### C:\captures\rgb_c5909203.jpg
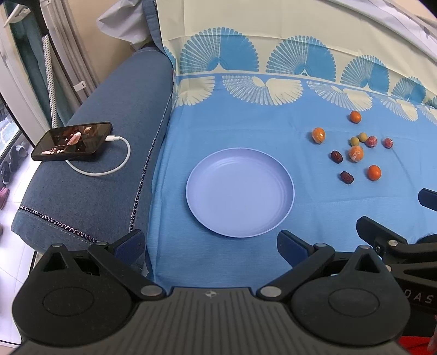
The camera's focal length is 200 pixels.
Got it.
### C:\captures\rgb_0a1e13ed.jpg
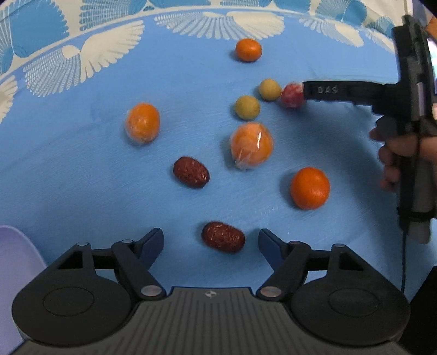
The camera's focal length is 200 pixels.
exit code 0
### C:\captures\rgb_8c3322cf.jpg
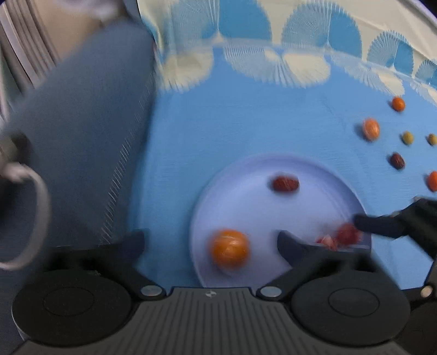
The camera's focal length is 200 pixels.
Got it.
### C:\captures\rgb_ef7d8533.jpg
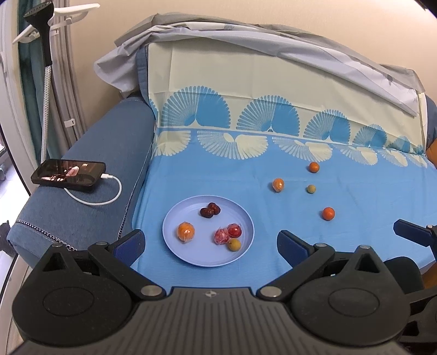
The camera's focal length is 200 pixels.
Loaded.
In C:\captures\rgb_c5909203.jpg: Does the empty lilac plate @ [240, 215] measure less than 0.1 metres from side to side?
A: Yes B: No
B
